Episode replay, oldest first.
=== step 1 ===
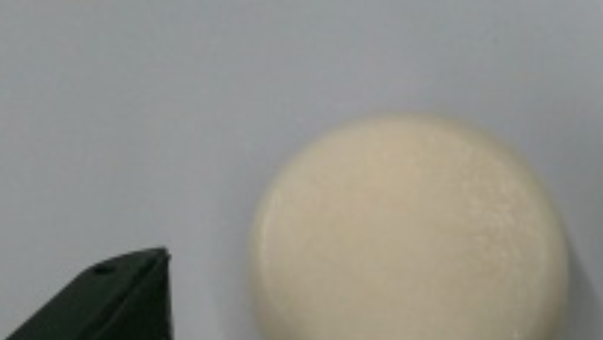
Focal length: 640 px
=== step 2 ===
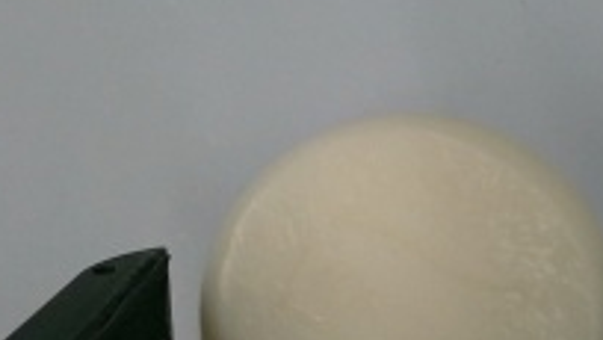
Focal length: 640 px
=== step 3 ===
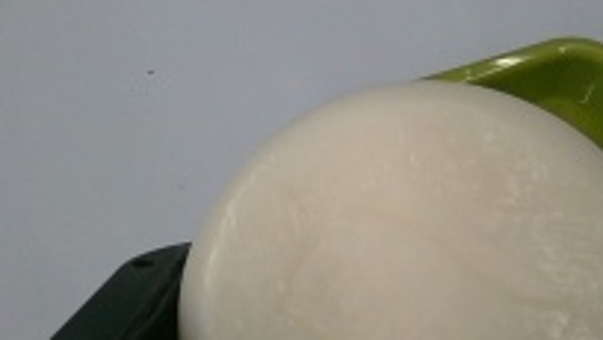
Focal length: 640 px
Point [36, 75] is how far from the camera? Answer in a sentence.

As far as I can tell, point [36, 75] is 243 mm from the camera.

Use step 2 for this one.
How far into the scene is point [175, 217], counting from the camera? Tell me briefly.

The z-distance from the camera to point [175, 217] is 139 mm.

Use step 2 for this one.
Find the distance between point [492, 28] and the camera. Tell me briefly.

The distance from the camera to point [492, 28] is 143 mm.

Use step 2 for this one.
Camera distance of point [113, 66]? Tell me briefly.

Point [113, 66] is at a depth of 153 mm.

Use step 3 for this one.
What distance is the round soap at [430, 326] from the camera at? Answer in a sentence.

The camera depth at the round soap at [430, 326] is 69 mm.

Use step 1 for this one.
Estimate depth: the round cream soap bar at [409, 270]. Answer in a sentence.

The camera depth at the round cream soap bar at [409, 270] is 119 mm.

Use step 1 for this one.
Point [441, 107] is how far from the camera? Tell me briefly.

In camera coordinates, point [441, 107] has a depth of 174 mm.

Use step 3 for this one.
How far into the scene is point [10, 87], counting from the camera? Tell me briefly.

The distance between the lens and point [10, 87] is 243 mm.

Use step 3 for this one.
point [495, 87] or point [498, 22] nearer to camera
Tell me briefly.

Depth-wise, of point [495, 87] and point [498, 22], the nearer is point [495, 87].

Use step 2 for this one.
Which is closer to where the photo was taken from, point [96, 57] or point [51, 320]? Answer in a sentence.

Checking point [96, 57] against point [51, 320], the one with less depth is point [51, 320].

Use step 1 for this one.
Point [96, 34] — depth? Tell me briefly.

The distance between the lens and point [96, 34] is 201 mm.

